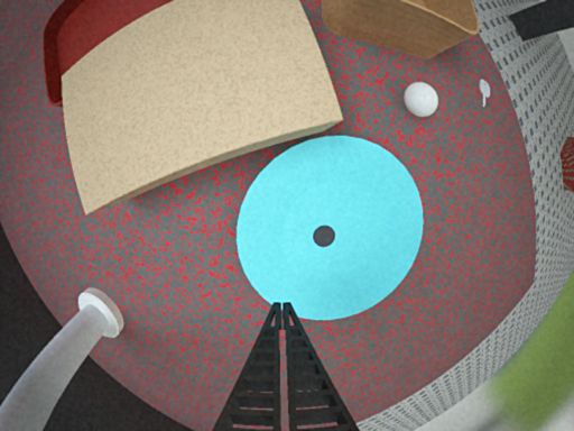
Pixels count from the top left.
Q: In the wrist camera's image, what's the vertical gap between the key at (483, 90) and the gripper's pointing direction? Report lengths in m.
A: up: 0.230 meters
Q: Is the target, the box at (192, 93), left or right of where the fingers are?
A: left
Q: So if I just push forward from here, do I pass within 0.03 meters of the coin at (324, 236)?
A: no
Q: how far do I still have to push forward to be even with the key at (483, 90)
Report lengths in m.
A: 0.105 meters
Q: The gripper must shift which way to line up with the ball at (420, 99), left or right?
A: right
